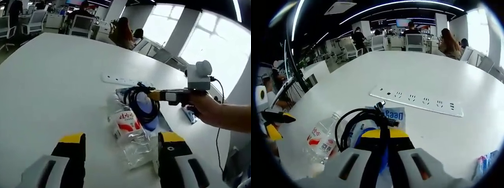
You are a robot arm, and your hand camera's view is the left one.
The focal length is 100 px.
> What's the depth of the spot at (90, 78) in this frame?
33.6 centimeters
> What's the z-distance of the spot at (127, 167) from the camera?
16.5 centimeters
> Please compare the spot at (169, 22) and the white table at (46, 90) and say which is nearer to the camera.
the white table at (46, 90)
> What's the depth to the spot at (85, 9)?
164.7 centimeters
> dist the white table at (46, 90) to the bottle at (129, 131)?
23.2 centimeters
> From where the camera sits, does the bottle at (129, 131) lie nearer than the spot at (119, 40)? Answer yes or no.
yes
